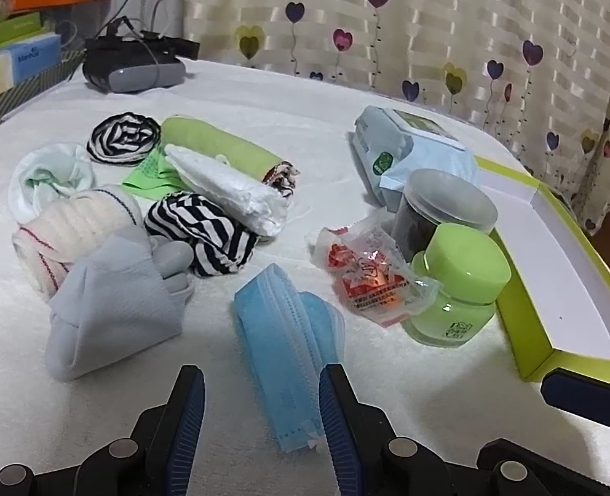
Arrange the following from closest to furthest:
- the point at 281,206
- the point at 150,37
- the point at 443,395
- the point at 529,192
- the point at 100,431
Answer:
the point at 100,431 < the point at 443,395 < the point at 281,206 < the point at 529,192 < the point at 150,37

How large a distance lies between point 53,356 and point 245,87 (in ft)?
1.594

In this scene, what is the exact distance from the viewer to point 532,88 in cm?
81.3

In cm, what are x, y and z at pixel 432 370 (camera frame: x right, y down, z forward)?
(7.5, 6.9, 20.3)

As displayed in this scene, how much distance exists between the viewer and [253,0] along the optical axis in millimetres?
647

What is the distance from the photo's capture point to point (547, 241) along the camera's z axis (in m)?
0.367

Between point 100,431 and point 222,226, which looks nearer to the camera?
point 100,431

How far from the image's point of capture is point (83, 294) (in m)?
0.139

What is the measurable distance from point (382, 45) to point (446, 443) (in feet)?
2.670

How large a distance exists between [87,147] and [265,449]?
0.298 meters

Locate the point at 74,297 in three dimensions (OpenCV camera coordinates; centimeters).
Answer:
(-9.9, 2.0, 14.0)

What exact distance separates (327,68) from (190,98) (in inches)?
16.60

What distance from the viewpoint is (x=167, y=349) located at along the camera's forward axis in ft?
0.582

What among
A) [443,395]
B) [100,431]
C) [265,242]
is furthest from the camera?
[265,242]

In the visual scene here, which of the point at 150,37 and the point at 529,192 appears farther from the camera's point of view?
the point at 150,37

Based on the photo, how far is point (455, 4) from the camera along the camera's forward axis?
676 millimetres

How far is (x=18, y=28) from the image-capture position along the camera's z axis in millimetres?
423

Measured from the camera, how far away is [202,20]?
2.017 ft

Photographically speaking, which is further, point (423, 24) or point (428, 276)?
point (423, 24)

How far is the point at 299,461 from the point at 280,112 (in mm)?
417

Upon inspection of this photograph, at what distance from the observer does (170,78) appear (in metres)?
0.484

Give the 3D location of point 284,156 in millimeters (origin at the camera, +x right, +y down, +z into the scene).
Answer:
(-19, -90, 368)

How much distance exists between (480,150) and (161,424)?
0.601m
